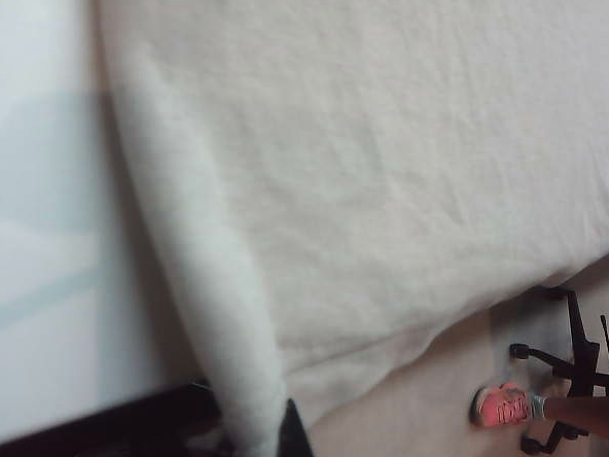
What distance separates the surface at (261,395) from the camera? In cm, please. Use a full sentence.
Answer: Relative to the camera, the surface at (261,395) sits at a depth of 9.5 centimeters.
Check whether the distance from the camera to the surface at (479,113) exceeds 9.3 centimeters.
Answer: Yep
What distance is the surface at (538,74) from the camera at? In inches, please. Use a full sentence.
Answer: Along the camera's viewing axis, the surface at (538,74) is 8.5 inches out.
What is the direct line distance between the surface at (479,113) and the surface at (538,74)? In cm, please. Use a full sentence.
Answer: The actual distance between the surface at (479,113) and the surface at (538,74) is close to 6.0 centimeters.
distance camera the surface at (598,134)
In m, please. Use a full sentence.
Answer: Along the camera's viewing axis, the surface at (598,134) is 0.268 meters out.
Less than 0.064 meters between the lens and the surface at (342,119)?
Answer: Nope
